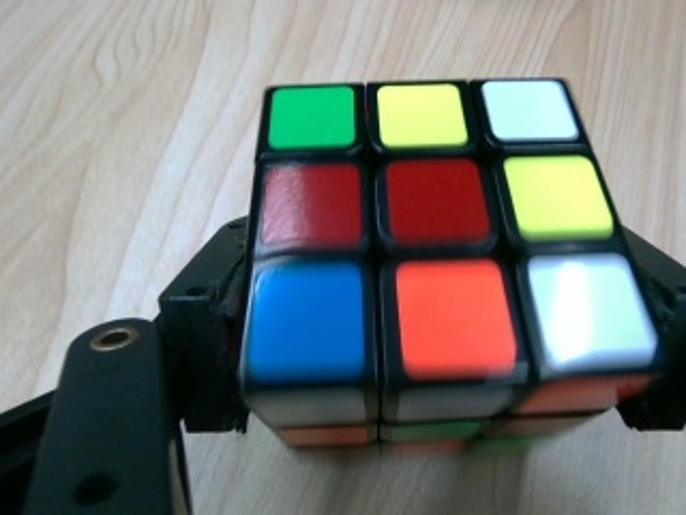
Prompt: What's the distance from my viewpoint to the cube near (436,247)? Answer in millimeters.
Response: 68 mm

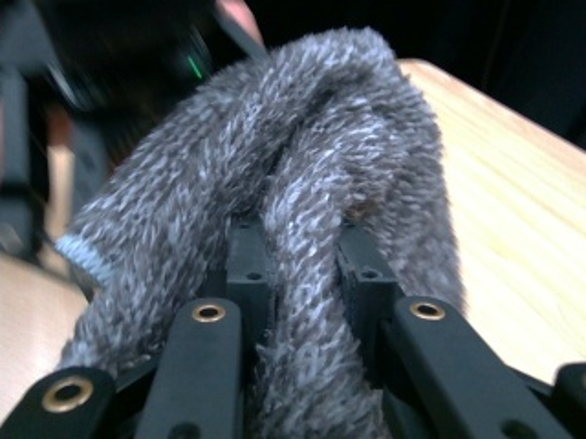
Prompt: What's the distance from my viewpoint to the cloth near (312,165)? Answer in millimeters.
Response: 94 mm

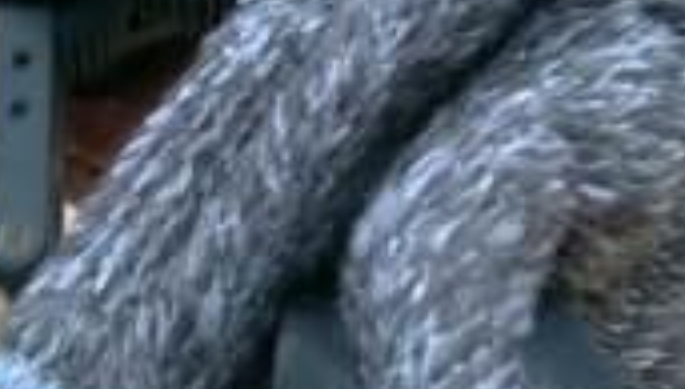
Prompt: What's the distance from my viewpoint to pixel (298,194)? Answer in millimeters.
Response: 84 mm

